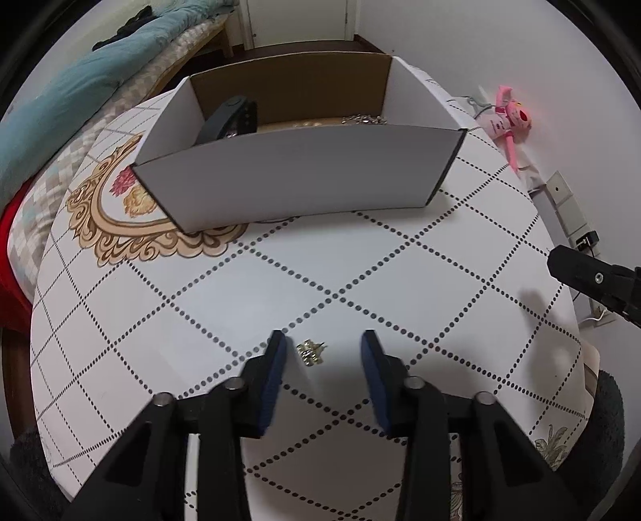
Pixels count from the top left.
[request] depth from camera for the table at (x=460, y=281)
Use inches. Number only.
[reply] 5.6
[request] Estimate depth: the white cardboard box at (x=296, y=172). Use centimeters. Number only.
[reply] 12.1
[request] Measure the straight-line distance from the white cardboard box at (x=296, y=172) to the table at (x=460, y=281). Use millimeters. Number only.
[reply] 121
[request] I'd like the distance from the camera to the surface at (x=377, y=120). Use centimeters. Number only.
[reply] 19.8
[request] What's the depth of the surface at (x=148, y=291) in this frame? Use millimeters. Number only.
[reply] 139
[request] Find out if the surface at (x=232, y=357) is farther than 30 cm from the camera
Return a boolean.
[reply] False
